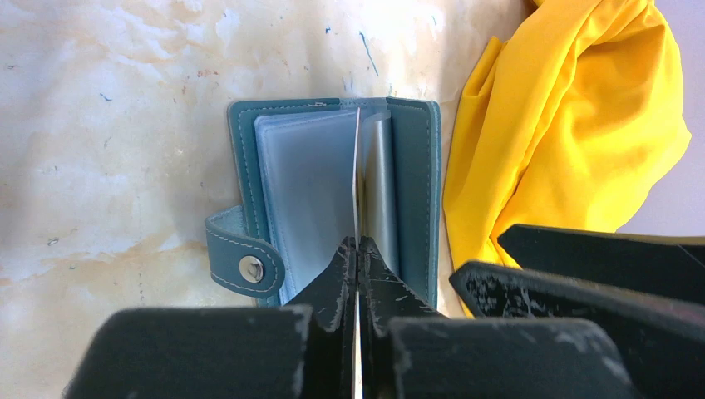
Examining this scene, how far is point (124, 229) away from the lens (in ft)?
0.403

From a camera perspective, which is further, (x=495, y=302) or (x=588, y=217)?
(x=588, y=217)

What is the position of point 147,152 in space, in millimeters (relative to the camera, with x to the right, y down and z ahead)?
(-74, -17, 125)

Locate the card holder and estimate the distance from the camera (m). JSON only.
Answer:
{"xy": [304, 195], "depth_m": 0.164}

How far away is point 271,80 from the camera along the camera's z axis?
0.508 feet

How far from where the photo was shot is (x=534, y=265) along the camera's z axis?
6.79 inches

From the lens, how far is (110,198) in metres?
0.119

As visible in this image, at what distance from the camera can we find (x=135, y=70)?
0.119 meters

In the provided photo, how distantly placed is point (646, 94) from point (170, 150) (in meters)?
0.266

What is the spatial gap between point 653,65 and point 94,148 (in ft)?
0.956

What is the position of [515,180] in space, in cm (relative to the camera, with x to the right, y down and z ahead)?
(10.6, -1.3, 24.2)

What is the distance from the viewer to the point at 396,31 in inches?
8.10

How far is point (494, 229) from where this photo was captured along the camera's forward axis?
10.29 inches

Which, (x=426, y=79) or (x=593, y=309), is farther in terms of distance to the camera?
(x=426, y=79)

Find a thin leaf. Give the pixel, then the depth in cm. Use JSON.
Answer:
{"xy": [357, 166], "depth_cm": 16.4}

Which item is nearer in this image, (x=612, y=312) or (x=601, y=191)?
(x=612, y=312)

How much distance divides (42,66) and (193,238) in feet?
0.231

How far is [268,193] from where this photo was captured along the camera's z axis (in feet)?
0.508

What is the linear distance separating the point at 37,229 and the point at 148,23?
7.4cm
